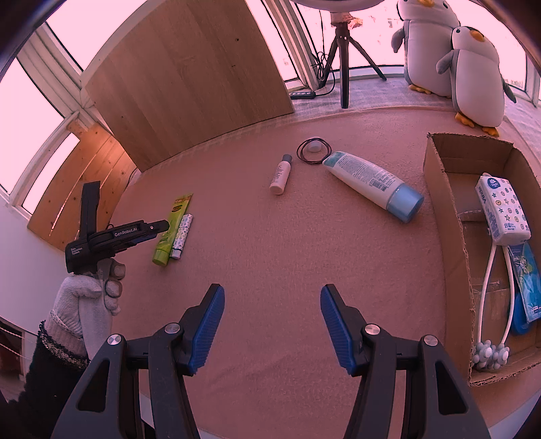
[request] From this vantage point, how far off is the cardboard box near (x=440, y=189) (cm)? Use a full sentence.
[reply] Looking through the camera, the cardboard box near (x=440, y=189) is about 15.6 cm away.
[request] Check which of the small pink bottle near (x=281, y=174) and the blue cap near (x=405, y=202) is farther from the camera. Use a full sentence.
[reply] Of the pair the small pink bottle near (x=281, y=174) and the blue cap near (x=405, y=202), the one farther out is the small pink bottle.
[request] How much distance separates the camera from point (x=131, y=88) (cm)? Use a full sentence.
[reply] From where the picture was taken, point (x=131, y=88) is about 34.7 cm away.
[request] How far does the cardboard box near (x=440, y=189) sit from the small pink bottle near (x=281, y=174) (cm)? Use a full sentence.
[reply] The direct distance between the small pink bottle near (x=281, y=174) and the cardboard box near (x=440, y=189) works out to 20.5 cm.
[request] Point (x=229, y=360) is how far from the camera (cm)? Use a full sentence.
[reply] Looking through the camera, point (x=229, y=360) is about 20.1 cm away.
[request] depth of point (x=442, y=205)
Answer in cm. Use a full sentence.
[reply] Point (x=442, y=205) appears at a camera distance of 15.3 cm.
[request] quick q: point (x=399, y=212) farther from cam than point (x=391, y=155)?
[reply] No
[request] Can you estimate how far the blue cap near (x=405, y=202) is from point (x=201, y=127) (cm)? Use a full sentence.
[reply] The distance separating point (x=201, y=127) and the blue cap near (x=405, y=202) is roughly 46.9 cm.
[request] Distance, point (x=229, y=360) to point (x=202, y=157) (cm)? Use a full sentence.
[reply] The segment joining point (x=229, y=360) and point (x=202, y=157) has a length of 41.7 cm.
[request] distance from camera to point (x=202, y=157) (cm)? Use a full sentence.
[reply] Looking through the camera, point (x=202, y=157) is about 44.1 cm away.
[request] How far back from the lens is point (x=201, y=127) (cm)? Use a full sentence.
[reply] Looking through the camera, point (x=201, y=127) is about 44.5 cm away.
